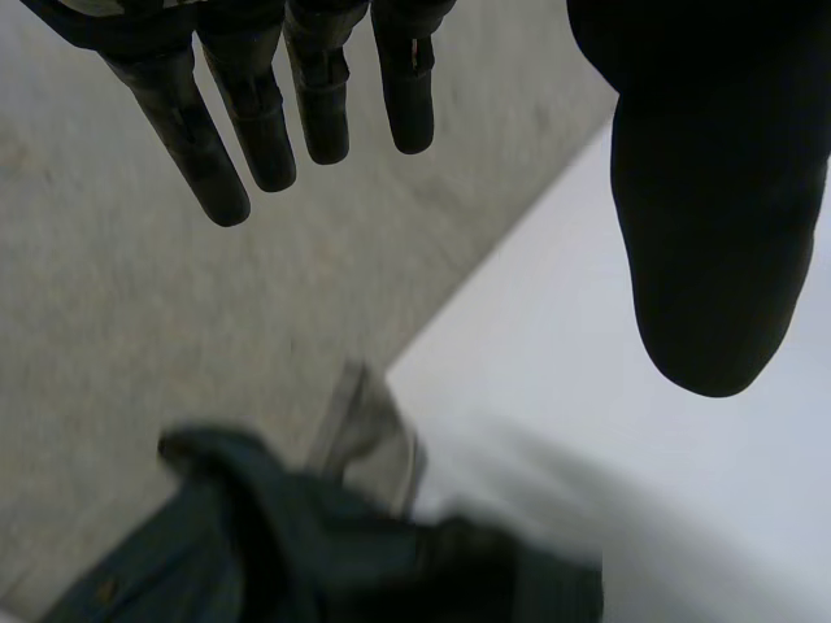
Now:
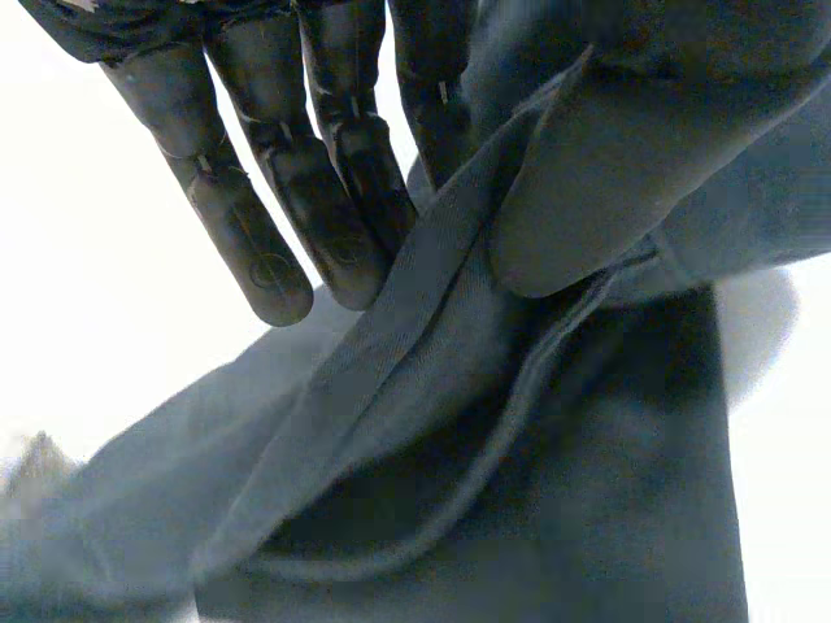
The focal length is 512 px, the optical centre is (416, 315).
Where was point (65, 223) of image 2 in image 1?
[387, 175]
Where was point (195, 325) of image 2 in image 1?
[493, 277]
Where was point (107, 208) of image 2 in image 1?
[420, 161]
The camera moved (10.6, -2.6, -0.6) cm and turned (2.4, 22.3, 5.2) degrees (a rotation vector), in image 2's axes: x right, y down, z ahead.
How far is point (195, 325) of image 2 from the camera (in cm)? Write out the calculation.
Match in image 1: (493, 277)
Lens distortion: small
Corrected for the turn = (493, 277) rotated by (-2.4, -22.3, -5.2) degrees = (288, 301)
Parallax in x = 288 - 195 = 93 px
Pixels from centre = 288 - 416 = -128 px
Depth = (focal length * move right - pixels from centre * move ahead) / parallax = (512 * 10.6 - (-128) * (-0.6)) / 93 = (5427.2 - 76.8) / 93 = 5350.4 / 93 = 57.5 cm
